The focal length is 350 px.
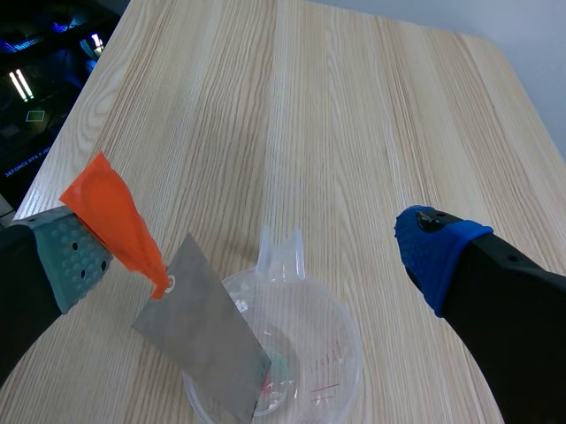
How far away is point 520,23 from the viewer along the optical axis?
0.560 meters

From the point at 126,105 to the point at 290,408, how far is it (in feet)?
1.096

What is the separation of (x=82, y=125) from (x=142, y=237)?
301mm

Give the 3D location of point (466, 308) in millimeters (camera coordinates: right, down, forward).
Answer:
(44, 24, 84)

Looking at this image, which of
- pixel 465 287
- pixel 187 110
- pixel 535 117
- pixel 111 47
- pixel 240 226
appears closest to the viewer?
pixel 465 287

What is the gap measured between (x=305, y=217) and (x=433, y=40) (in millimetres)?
429

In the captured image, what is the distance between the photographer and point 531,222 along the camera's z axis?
382 millimetres

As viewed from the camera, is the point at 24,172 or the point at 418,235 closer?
the point at 418,235

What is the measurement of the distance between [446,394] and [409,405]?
0.033 metres

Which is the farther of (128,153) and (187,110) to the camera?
(187,110)

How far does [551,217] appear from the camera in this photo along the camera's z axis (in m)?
0.391

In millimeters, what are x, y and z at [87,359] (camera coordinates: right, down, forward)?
(-139, 104, 238)

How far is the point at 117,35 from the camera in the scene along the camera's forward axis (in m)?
0.428

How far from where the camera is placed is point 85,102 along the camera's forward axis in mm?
361

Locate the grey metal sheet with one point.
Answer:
[204,341]

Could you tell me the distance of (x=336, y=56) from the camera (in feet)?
1.608

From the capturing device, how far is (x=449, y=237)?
87 mm

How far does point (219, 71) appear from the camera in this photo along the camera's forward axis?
0.428 meters

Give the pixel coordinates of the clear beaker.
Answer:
[340, 353]
